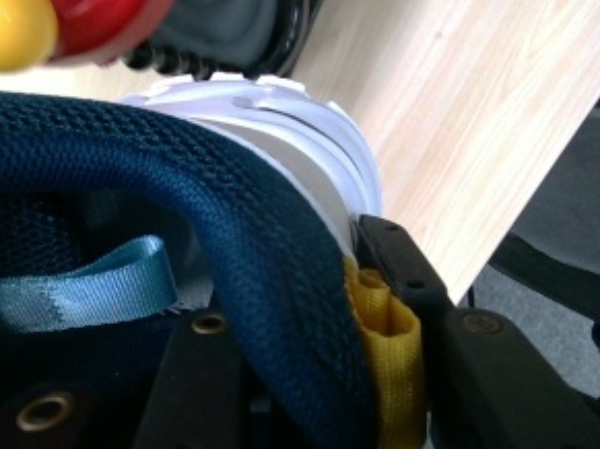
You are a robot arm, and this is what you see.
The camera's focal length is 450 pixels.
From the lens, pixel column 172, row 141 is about 0.074 m away.
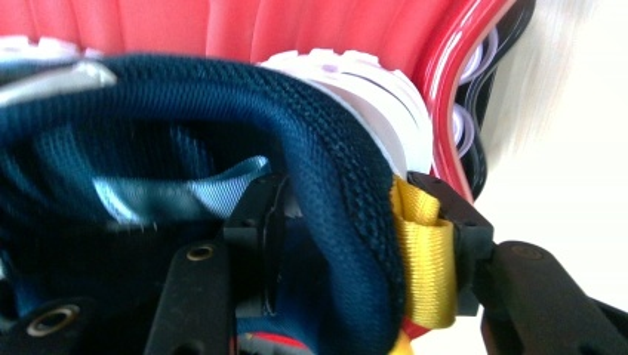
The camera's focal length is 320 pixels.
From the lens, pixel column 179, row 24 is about 0.135 m away.
